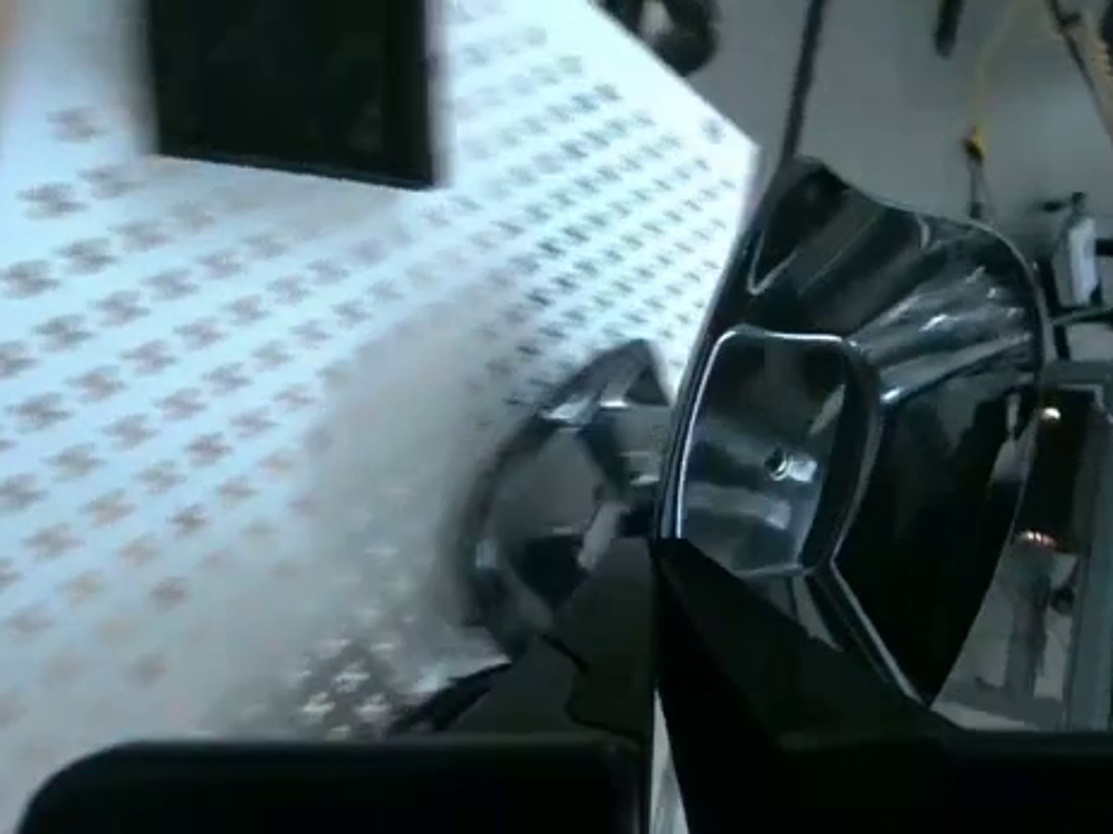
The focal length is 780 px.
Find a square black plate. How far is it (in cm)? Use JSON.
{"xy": [287, 75], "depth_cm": 16.5}
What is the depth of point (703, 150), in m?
0.274
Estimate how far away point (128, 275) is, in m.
0.155
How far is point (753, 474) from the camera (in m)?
0.131
